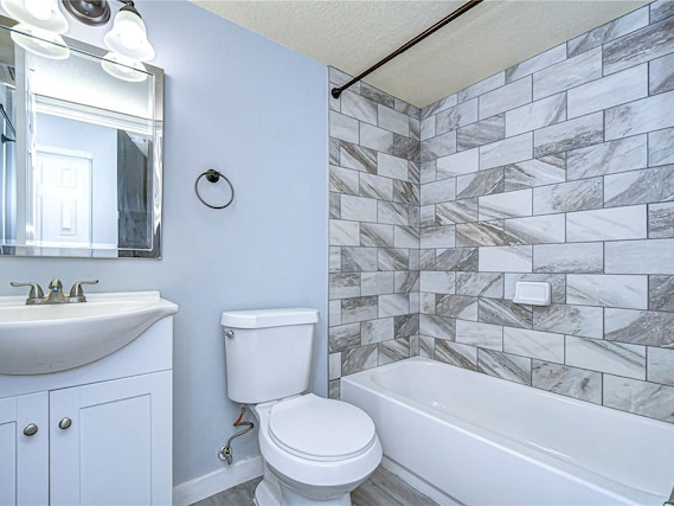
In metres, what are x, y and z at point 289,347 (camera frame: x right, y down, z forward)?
(-0.23, 0.46, 1.63)

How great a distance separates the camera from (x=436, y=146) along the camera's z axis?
2448 mm

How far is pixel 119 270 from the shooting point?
1396mm

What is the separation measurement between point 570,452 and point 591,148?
1514mm

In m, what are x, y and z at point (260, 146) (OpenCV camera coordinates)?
(-0.41, -0.57, 1.80)

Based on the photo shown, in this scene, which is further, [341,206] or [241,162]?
[341,206]

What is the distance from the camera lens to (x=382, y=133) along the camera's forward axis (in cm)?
232

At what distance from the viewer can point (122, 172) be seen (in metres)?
1.42

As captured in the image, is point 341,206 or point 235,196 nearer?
point 235,196

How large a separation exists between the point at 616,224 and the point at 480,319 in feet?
2.91

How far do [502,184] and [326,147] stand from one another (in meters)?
1.10

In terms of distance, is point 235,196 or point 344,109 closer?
point 235,196

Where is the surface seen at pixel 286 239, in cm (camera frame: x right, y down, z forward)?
(-29, -7, 189)

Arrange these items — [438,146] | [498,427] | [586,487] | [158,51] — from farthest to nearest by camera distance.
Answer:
[438,146] > [498,427] > [158,51] > [586,487]

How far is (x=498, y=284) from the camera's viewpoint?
6.77 feet

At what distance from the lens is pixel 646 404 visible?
1.52 m

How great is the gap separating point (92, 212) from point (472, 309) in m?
2.12

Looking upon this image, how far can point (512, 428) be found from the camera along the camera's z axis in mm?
1895

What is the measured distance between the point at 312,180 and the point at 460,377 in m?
1.58

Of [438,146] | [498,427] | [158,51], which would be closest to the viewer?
[158,51]

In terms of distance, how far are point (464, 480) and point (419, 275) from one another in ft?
4.45

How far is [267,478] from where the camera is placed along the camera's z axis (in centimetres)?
162

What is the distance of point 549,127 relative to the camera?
185 cm
